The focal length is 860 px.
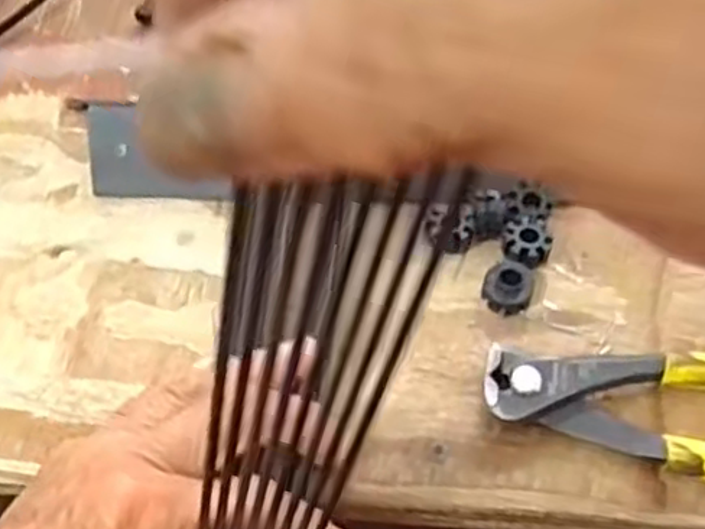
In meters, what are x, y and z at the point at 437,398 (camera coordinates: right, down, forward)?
(0.030, 0.048, 0.308)

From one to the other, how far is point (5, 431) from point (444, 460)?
6.05 inches

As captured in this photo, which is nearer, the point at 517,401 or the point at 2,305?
the point at 517,401

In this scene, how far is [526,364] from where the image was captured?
300 millimetres

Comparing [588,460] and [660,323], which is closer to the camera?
[588,460]

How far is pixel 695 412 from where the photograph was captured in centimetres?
30.2

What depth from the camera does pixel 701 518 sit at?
281mm

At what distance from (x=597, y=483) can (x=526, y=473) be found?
0.02 meters

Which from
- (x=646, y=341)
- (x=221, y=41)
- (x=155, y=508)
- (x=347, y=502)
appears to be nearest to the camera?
(x=221, y=41)

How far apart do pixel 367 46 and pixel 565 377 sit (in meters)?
0.23

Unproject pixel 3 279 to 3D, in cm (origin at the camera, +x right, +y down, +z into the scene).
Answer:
(-14.0, 0.6, 34.2)

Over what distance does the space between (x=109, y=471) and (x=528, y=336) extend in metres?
0.16

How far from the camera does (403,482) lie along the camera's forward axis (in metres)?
0.29

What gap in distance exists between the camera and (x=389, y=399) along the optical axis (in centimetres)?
30.6

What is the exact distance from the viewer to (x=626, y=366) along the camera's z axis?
0.987 feet

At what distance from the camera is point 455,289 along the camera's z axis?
13.30 inches

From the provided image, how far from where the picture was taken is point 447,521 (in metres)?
0.29

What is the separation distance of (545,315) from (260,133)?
25.8 cm

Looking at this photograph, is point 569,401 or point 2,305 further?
point 2,305

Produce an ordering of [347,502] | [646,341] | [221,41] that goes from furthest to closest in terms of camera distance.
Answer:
[646,341]
[347,502]
[221,41]

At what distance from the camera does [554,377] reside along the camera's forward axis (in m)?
0.30

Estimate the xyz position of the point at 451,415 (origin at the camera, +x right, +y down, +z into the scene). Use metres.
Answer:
(0.035, 0.053, 0.304)
